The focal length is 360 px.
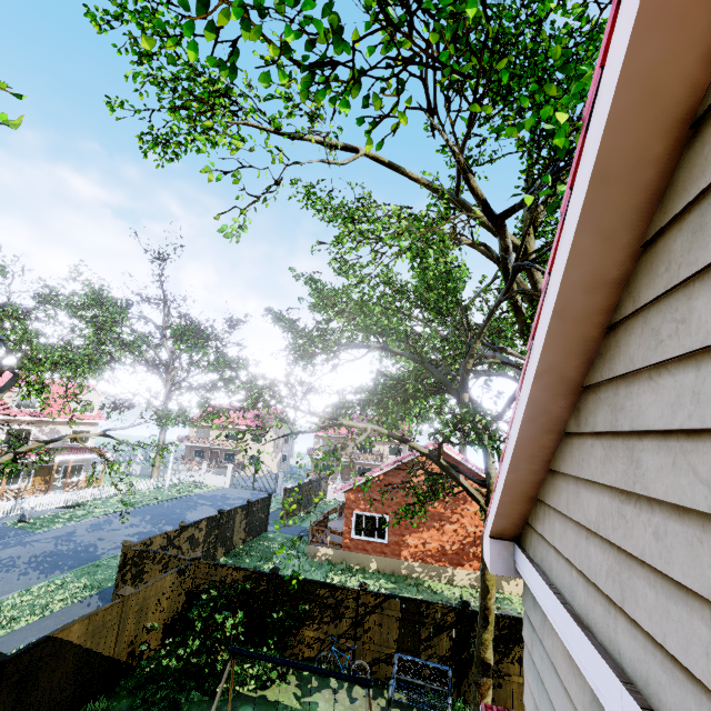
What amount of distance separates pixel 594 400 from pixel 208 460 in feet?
190

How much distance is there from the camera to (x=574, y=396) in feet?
6.86

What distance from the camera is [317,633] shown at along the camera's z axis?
11250 mm

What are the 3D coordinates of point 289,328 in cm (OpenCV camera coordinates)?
(-284, -117, 1527)

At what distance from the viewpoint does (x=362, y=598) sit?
11156 millimetres

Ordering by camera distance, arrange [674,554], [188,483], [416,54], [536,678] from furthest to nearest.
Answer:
1. [188,483]
2. [416,54]
3. [536,678]
4. [674,554]

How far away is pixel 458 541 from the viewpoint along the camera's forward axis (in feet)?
60.7

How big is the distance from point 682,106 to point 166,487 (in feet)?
130

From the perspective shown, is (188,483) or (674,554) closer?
(674,554)

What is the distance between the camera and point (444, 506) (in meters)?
19.0

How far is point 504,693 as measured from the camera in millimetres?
9945

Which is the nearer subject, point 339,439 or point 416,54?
point 416,54

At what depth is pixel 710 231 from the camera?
1.11m

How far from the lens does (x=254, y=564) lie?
60.6ft

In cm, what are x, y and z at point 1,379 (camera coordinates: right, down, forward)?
(-2760, 186, 2773)

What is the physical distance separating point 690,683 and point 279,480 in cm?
4152

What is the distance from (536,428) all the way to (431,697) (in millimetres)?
12210

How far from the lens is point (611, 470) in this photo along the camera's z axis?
1.67 metres

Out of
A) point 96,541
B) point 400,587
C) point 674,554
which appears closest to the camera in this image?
point 674,554

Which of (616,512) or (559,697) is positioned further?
(559,697)

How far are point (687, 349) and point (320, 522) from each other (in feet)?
76.9

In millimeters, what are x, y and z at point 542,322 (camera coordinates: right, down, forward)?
(1010, -177, 1918)

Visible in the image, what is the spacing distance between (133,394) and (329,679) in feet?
121
